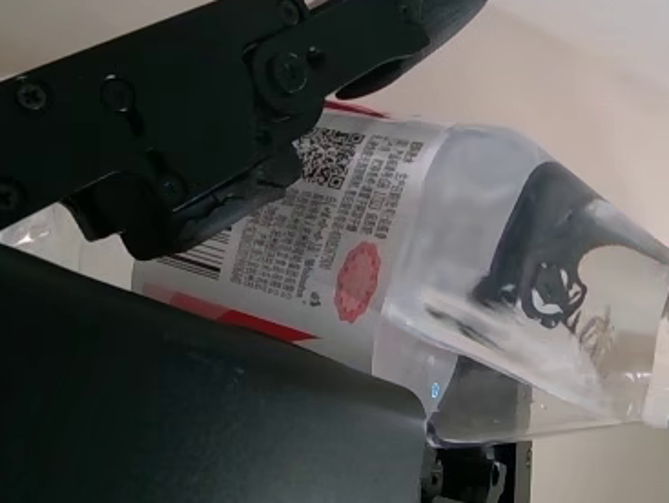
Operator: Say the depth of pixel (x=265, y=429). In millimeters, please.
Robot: Approx. 71 mm.
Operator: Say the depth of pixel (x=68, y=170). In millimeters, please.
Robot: Approx. 80 mm.
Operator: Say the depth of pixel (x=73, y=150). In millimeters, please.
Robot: Approx. 80 mm.
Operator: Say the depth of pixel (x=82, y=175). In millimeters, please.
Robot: Approx. 80 mm.
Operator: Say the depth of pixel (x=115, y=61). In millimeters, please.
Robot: Approx. 82 mm.
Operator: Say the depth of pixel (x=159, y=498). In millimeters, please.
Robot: Approx. 64 mm.
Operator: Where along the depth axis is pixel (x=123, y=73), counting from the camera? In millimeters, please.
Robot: Approx. 82 mm.
